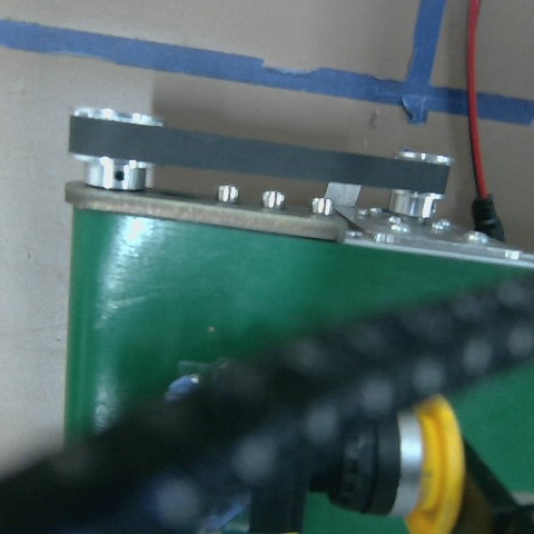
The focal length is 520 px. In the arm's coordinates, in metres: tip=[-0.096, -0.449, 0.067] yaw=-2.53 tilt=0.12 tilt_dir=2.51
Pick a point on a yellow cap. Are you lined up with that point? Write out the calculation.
Yellow cap: pixel (434, 516)
Going straight down, the gripper lands at: (295, 454)
Offset right in the picture: about 0.034 m
Offset up in the picture: about -0.003 m
Picture right, in the arm's axes = (cos(yaw), sin(yaw)) = (cos(-2.53), sin(-2.53)) = (-0.819, -0.574)
Picture up, in the arm's axes = (-sin(yaw), cos(yaw)) = (0.574, -0.819)
Move = offset right * picture right + offset up * picture up = 0.034 * (-0.819, -0.574) + (-0.003) * (0.574, -0.819) = (-0.030, -0.017) m
Goal = tip + move = (-0.096, -0.449) + (-0.030, -0.017) = (-0.126, -0.466) m
Length of the move = sqrt((-0.030)^2 + (-0.017)^2) = 0.034 m
Lined up (within 0.02 m)? 0.034 >= 0.02, so no
